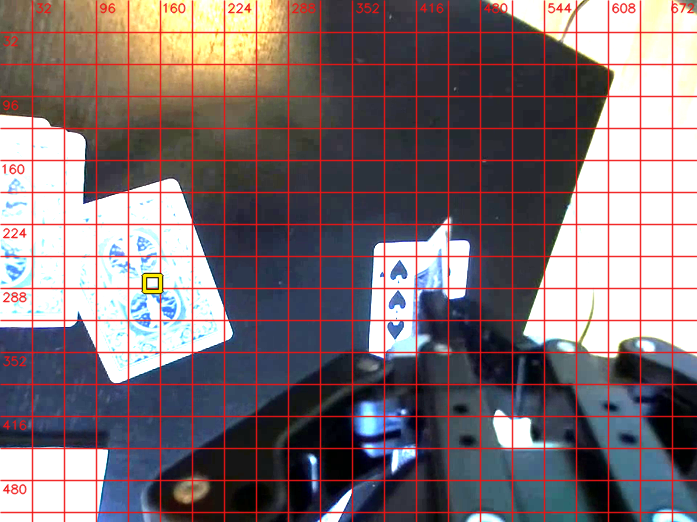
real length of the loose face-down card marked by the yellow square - 8.9cm
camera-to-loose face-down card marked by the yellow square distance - 26.8cm
